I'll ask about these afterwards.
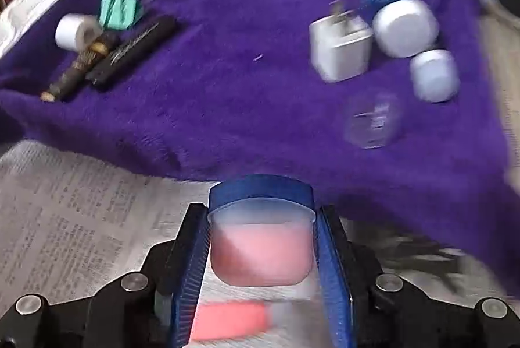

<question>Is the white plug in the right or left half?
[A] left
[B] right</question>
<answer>B</answer>
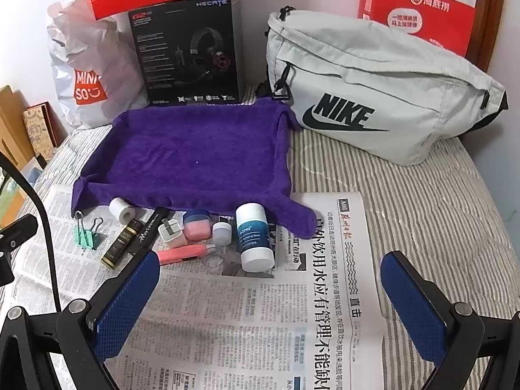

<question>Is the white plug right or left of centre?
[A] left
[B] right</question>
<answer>A</answer>
